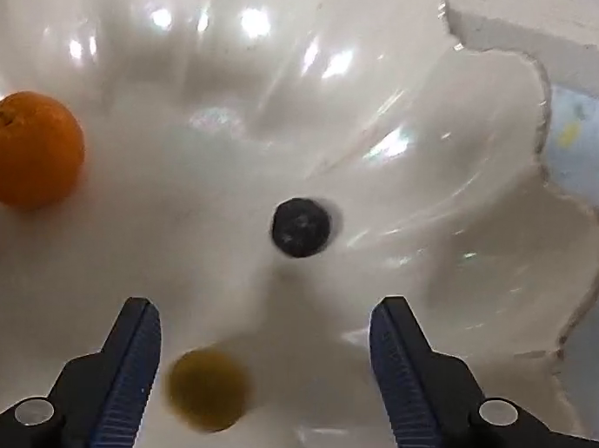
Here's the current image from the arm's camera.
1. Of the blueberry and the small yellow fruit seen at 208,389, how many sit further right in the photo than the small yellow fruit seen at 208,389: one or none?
one
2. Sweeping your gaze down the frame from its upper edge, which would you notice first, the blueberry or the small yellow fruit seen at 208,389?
the blueberry
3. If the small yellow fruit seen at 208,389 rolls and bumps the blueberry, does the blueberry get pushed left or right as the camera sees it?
right
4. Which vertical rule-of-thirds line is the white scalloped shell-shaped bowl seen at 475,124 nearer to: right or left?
right
